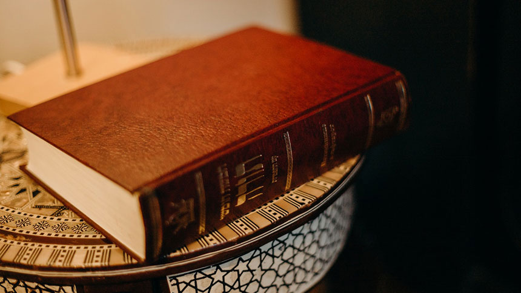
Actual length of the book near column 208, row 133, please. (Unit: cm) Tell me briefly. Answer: In real life, the book near column 208, row 133 is about 29.2 centimetres long.
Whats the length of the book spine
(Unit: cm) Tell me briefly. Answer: Based on the photo, the length of the book spine is estimated at 21.6 centimetres.
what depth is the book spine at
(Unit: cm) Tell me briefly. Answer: The depth of the book spine is 52.0 centimetres.
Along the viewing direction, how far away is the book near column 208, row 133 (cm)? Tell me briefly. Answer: Looking through the camera, the book near column 208, row 133 is about 51.4 centimetres away.
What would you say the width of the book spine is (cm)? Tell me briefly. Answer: The book spine is approximately 4.5 centimetres in width.
